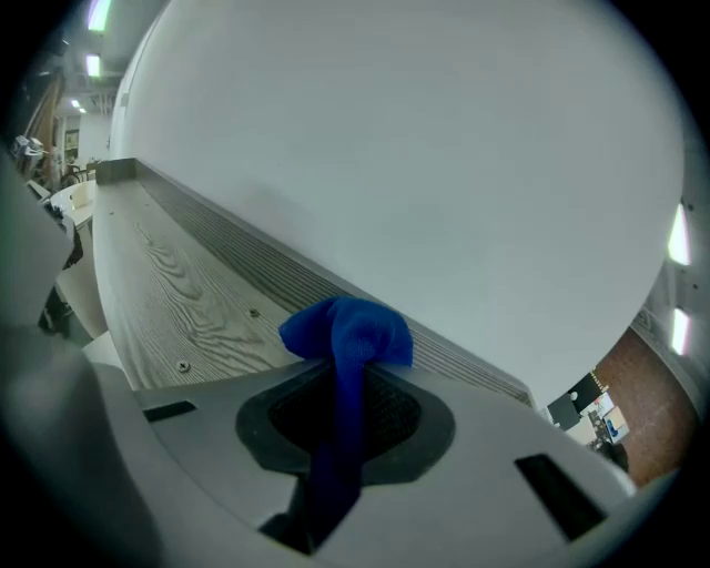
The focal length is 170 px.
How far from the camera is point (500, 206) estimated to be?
20.6cm

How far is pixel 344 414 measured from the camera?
0.291ft

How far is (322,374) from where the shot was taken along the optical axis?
83mm

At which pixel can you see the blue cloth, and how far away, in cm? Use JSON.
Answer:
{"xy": [346, 331], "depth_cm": 10.4}

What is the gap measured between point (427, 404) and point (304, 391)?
0.181 feet

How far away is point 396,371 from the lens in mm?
85

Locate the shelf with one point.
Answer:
(166, 288)

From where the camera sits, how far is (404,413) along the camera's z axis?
6.1 centimetres

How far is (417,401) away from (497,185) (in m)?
0.313

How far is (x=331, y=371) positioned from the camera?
3.57 inches

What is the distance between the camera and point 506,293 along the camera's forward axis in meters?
0.266

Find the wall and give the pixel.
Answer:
(422, 144)

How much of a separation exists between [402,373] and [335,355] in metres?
0.041

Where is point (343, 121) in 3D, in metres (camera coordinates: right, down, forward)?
(-0.014, -0.261, 0.219)

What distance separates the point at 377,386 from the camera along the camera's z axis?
0.081 metres

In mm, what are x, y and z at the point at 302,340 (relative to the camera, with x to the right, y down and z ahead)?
(-38, 48, 121)
